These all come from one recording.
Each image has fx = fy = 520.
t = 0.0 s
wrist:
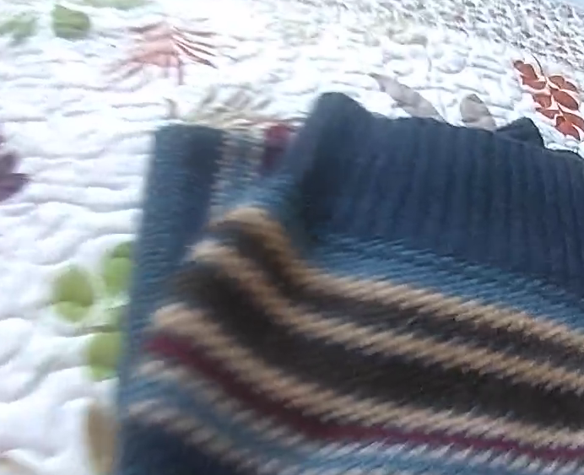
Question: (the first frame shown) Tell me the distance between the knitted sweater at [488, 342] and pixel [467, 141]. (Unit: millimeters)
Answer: 104

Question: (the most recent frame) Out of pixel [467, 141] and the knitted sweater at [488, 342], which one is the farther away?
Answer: pixel [467, 141]

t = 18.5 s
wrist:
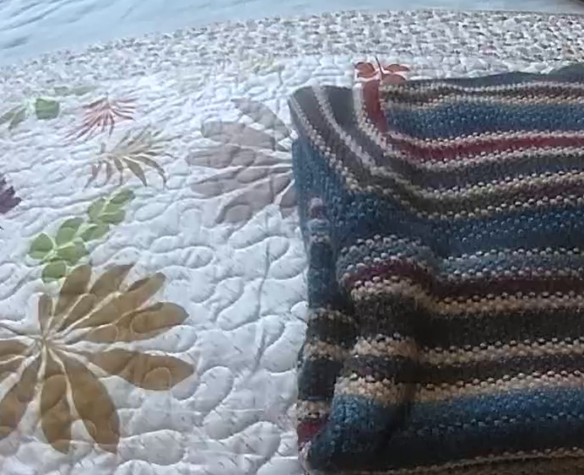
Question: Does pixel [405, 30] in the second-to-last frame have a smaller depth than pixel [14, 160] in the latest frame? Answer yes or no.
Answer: yes

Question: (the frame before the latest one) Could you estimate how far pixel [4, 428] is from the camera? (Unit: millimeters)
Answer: 165

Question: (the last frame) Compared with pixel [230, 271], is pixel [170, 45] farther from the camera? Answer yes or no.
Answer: yes

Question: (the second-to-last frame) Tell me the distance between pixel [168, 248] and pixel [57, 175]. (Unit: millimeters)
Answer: 95

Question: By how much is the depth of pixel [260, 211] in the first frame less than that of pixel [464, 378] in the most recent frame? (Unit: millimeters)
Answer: 39

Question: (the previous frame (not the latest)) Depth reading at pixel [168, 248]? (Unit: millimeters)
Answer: 198

